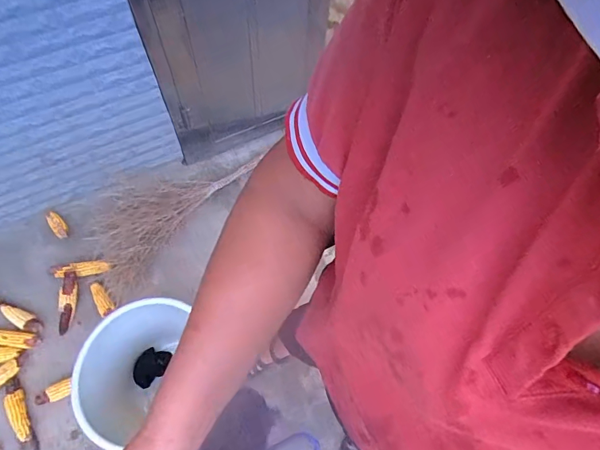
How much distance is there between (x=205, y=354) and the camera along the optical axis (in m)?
0.310

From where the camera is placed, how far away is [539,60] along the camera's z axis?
0.473 feet

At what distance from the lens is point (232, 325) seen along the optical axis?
0.320 m

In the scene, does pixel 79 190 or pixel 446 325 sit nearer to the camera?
pixel 446 325

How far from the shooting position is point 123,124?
120.8 centimetres

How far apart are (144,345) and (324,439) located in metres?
0.606

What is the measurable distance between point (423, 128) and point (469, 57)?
35mm

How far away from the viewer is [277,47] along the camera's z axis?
145.9 centimetres

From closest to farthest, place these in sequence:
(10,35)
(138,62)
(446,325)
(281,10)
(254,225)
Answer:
(446,325)
(254,225)
(10,35)
(138,62)
(281,10)

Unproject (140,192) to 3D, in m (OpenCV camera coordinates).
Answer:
(-0.522, -0.106, 1.330)

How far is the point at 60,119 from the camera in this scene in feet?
3.551

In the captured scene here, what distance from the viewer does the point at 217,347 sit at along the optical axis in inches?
12.36

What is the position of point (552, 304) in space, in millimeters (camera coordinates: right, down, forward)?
(89, 28, 144)

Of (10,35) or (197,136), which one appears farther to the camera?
(197,136)

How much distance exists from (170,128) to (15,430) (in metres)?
0.981

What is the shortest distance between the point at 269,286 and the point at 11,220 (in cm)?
129.3

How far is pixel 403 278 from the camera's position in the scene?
212mm

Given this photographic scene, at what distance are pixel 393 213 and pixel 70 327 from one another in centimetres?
134.4

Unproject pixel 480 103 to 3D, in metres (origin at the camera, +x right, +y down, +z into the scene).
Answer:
(0.072, -0.048, 0.162)

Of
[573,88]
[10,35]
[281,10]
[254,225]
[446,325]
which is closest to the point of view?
[573,88]

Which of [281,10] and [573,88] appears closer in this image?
[573,88]

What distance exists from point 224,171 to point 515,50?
1.418m

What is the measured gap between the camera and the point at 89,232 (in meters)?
1.323
